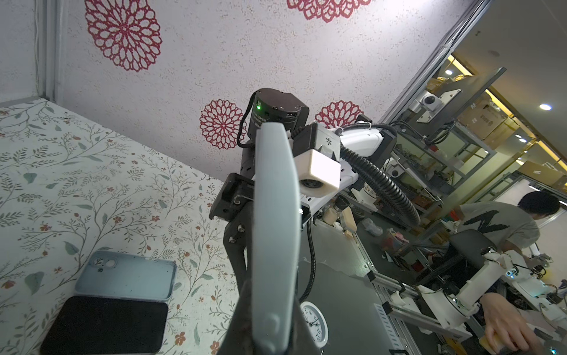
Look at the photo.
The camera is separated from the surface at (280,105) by 0.227 m.
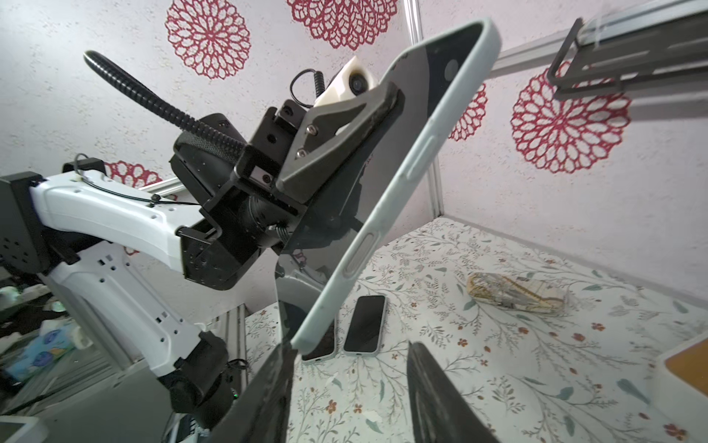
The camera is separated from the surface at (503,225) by 0.719 m.
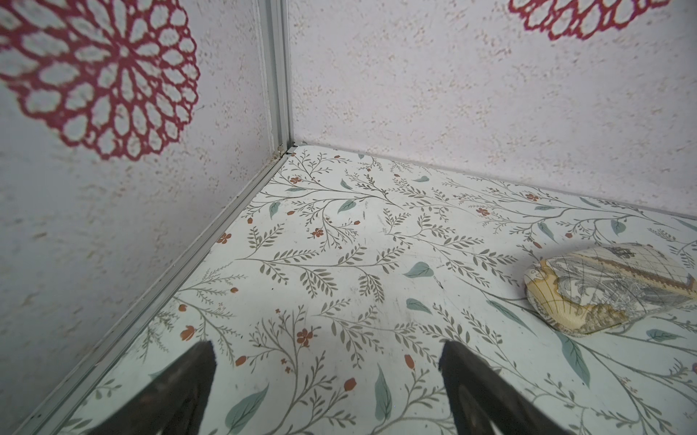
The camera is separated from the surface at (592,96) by 0.326 m.
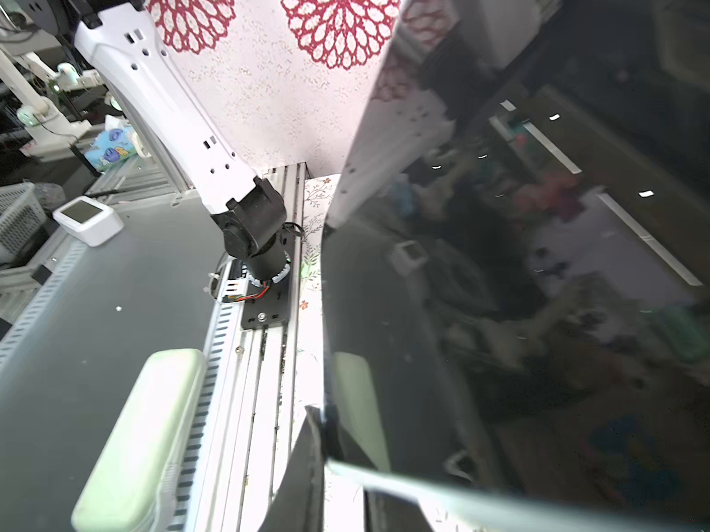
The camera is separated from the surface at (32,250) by 0.877 m.
